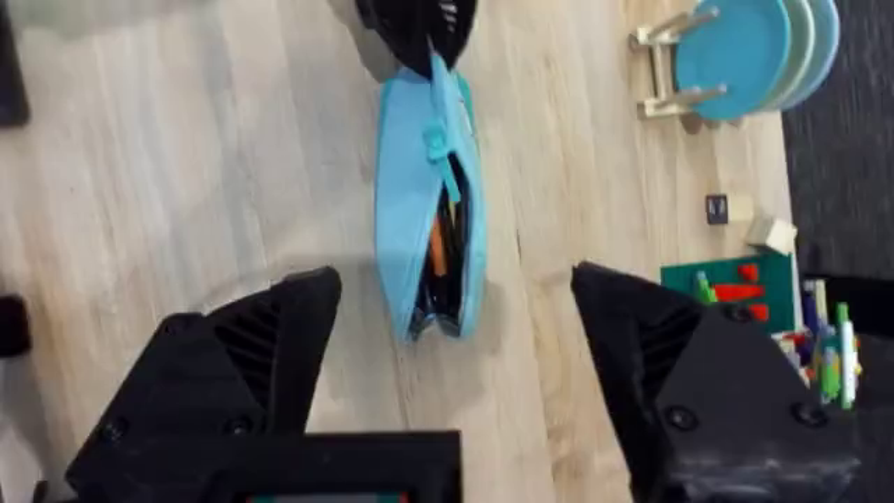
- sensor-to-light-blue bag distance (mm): 382
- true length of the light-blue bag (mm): 190
